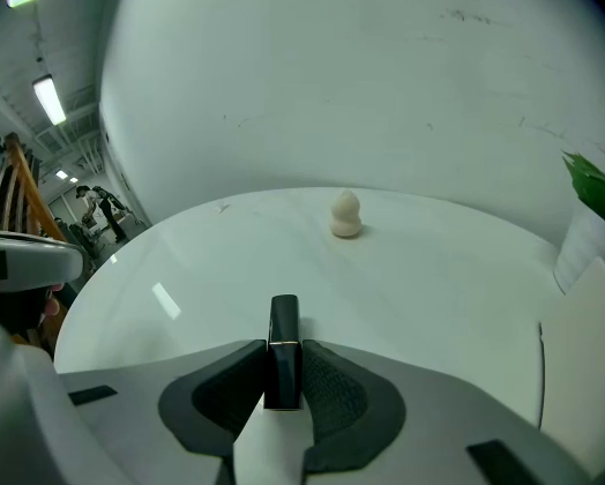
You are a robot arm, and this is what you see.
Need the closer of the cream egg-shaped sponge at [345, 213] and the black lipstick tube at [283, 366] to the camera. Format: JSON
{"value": "black lipstick tube"}

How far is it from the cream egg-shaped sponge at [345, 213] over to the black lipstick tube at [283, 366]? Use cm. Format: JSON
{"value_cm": 17.1}

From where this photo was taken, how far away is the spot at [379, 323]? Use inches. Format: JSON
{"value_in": 4.9}

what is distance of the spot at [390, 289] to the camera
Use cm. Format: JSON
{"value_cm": 15.0}

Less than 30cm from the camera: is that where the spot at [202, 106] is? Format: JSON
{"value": false}

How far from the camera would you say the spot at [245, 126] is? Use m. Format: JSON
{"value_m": 0.412}

